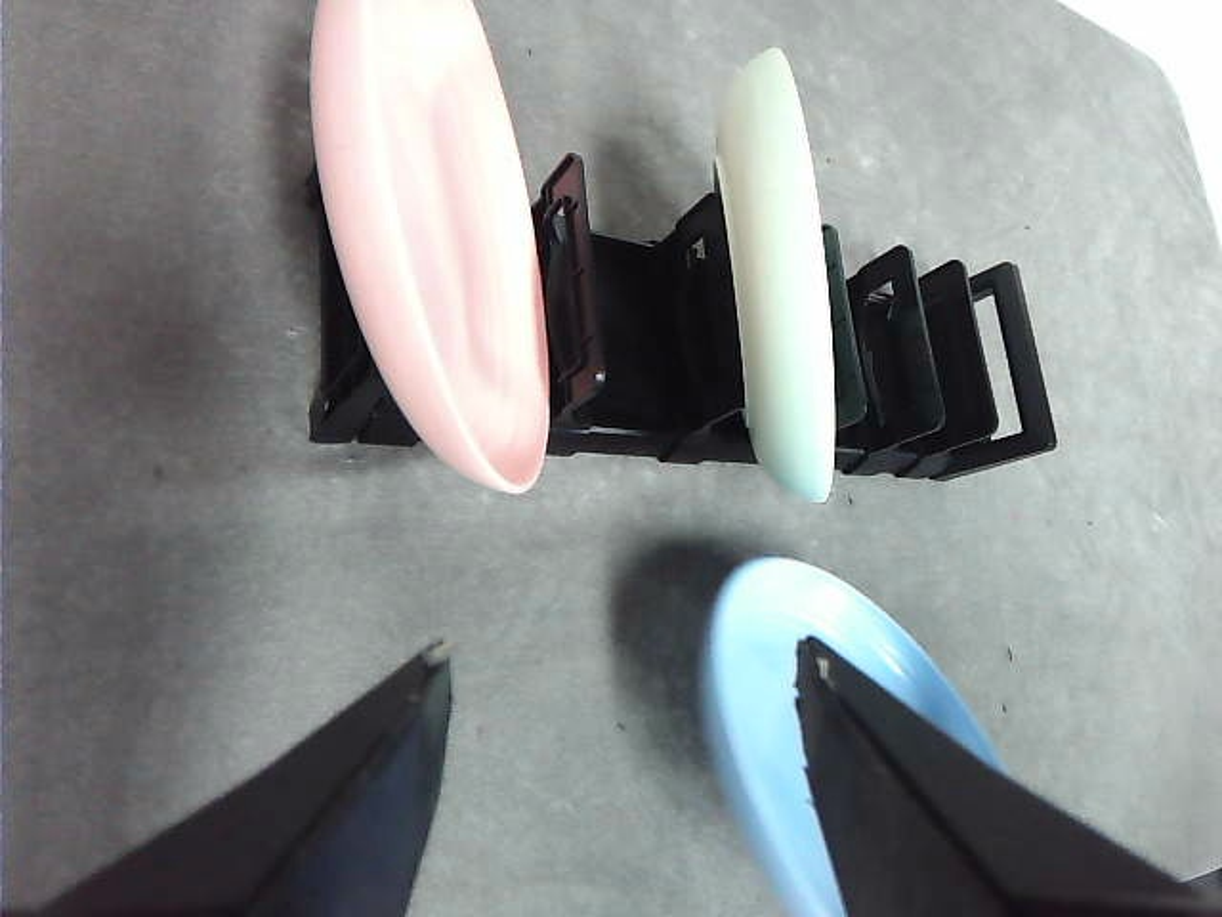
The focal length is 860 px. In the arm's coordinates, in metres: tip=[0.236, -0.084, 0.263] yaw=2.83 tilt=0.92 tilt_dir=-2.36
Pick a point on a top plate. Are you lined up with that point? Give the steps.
Top plate: pixel (766, 167)
Spot straight below the gripper: (281, 782)
Error right in the picture ≈ 0.106 m
Error up in the picture ≈ 0.203 m
Picture right, in the arm's axes = (cos(yaw), sin(yaw)) = (cos(2.83), sin(2.83)) = (-0.952, 0.307)
Picture up, in the arm's axes = (-sin(yaw), cos(yaw)) = (-0.307, -0.952)
Move = error right × picture right + error up × picture up = 0.106 × (-0.952, 0.307) + 0.203 × (-0.307, -0.952) = (-0.163, -0.161) m
Target = tip + move = (0.236, -0.084) + (-0.163, -0.161) = (0.073, -0.245) m
Length of the move = √((-0.163)² + (-0.161)²) = 0.229 m
Lined up (within 0.02 m)? 0.229 ≥ 0.02, so no
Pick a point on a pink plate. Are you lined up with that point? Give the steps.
Pink plate: pixel (426, 199)
Spot straight below the gripper: (281, 782)
Error right in the picture ≈ -0.002 m
Error up in the picture ≈ 0.184 m
Picture right, in the arm's axes = (cos(yaw), sin(yaw)) = (cos(2.83), sin(2.83)) = (-0.952, 0.307)
Picture up, in the arm's axes = (-sin(yaw), cos(yaw)) = (-0.307, -0.952)
Move = error right × picture right + error up × picture up = -0.002 × (-0.952, 0.307) + 0.184 × (-0.307, -0.952) = (-0.055, -0.176) m
Target = tip + move = (0.236, -0.084) + (-0.055, -0.176) = (0.181, -0.260) m
Length of the move = √((-0.055)² + (-0.176)²) = 0.184 m
Lined up (within 0.02 m)? 0.184 ≥ 0.02, so no
